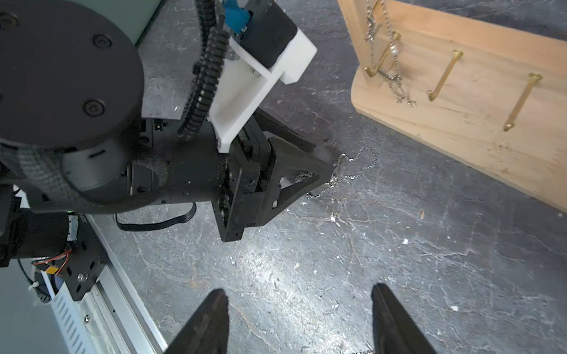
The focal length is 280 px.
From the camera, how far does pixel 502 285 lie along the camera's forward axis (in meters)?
0.196

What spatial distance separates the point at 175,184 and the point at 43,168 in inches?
3.10

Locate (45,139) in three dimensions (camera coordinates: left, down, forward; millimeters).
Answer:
(84, -13, 102)

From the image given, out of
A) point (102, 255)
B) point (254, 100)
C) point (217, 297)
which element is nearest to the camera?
point (217, 297)

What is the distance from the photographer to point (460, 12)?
0.776ft

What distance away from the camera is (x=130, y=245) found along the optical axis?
15.07 inches

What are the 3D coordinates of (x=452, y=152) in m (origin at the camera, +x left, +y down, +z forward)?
(-0.138, -0.019, 0.217)

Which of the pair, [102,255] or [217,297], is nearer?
[217,297]

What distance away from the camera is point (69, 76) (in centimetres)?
10.6

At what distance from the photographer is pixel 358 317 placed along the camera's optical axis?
0.777ft

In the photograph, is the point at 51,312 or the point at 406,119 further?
the point at 51,312

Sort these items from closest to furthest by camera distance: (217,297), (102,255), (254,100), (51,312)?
(217,297)
(254,100)
(102,255)
(51,312)

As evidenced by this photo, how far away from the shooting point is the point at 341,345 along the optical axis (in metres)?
0.240

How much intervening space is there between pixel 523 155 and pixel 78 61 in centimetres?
26.9

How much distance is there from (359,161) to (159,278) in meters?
0.268

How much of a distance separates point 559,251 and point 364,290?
138 millimetres

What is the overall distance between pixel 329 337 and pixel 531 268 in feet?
0.524

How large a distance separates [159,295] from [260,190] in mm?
226

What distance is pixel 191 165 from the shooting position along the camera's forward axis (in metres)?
0.187

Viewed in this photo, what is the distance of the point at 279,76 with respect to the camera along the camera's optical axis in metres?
0.179

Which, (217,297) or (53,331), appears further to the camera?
(53,331)

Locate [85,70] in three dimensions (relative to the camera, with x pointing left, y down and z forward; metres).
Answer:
(0.076, -0.039, 0.108)

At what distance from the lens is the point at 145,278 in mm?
358
